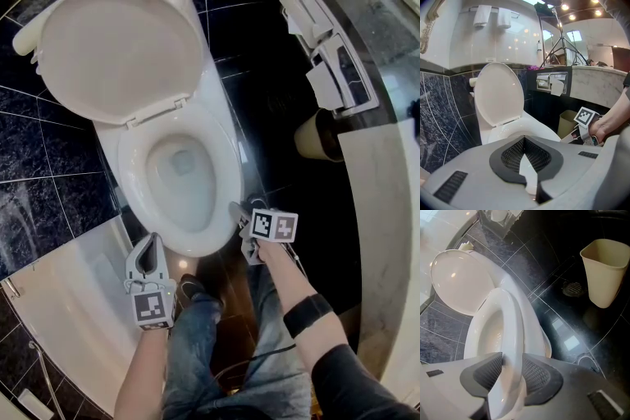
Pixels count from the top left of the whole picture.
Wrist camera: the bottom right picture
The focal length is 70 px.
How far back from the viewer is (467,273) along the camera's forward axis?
0.265 m

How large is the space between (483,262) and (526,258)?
0.419 meters

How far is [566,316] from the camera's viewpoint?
0.467 metres

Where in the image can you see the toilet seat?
[512, 330]

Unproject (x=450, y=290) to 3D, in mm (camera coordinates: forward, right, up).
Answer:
(268, -438, 158)

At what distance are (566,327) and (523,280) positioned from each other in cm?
54.9

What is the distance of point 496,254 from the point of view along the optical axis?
16.58 inches

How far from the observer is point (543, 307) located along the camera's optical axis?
623 mm

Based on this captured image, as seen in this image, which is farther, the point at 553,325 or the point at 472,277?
the point at 553,325

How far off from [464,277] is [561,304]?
0.667m

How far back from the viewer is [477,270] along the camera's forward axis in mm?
270

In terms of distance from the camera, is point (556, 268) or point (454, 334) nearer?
point (454, 334)

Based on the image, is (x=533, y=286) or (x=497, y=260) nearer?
(x=497, y=260)

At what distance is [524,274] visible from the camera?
0.620 meters

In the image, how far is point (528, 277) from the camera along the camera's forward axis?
656 millimetres

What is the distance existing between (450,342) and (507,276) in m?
0.663

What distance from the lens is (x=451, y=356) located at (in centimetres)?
29.2

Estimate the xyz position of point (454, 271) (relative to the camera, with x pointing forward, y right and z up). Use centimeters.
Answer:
(23.1, -37.3, 24.5)
